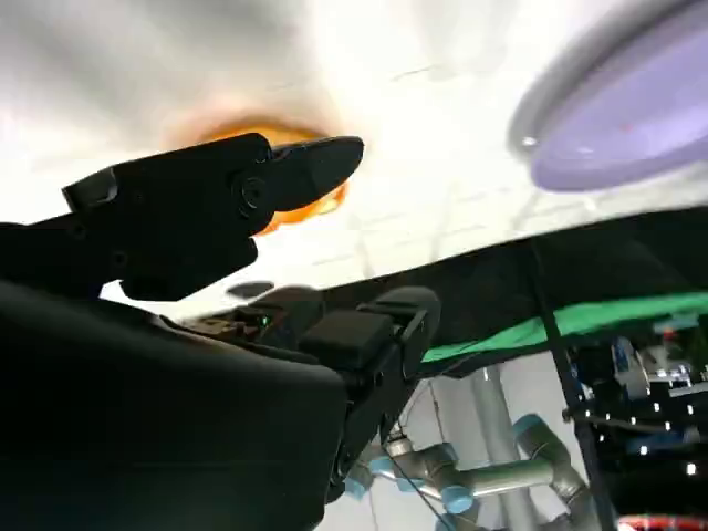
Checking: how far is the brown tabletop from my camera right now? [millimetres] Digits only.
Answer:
not in frame
